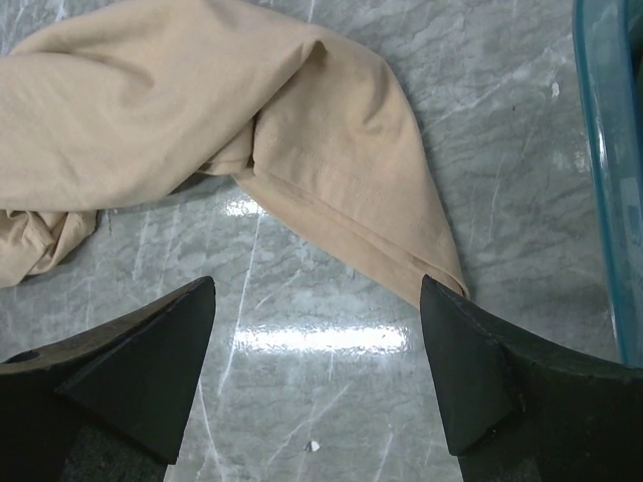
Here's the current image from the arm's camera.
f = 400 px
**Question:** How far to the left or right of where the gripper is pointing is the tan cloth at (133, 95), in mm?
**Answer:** left 130 millimetres

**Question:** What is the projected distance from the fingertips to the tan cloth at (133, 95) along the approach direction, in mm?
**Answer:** approx. 163 millimetres

